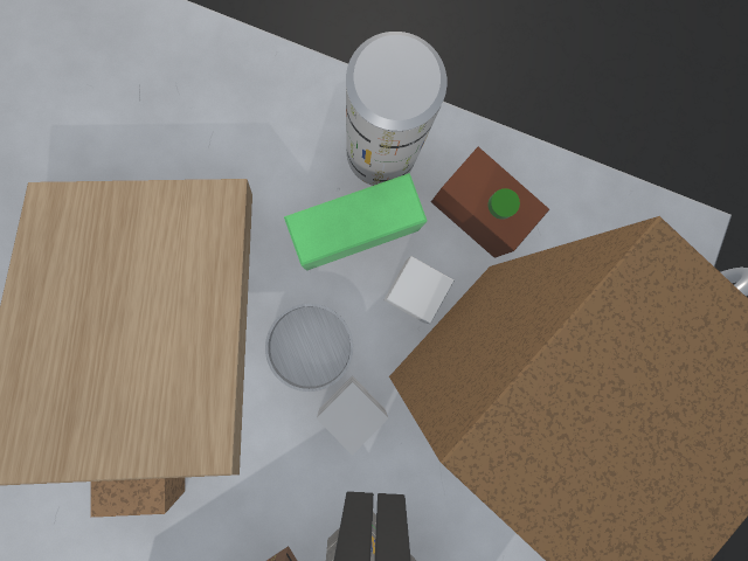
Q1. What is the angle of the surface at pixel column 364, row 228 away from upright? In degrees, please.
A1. 90

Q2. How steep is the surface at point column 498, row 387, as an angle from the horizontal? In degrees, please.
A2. 89

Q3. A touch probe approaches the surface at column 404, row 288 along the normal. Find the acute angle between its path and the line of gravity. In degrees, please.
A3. 0

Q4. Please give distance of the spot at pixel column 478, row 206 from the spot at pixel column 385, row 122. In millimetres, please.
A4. 112

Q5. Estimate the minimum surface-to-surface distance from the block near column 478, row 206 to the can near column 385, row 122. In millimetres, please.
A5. 26

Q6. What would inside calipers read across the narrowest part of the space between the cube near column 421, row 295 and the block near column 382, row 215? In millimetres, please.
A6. 18

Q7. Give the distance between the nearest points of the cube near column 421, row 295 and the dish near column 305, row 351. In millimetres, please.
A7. 33

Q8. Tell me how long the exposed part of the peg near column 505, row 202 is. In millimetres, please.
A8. 8

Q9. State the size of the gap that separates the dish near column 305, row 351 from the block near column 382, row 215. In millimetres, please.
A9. 25

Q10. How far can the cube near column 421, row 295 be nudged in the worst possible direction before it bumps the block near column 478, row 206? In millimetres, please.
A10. 39

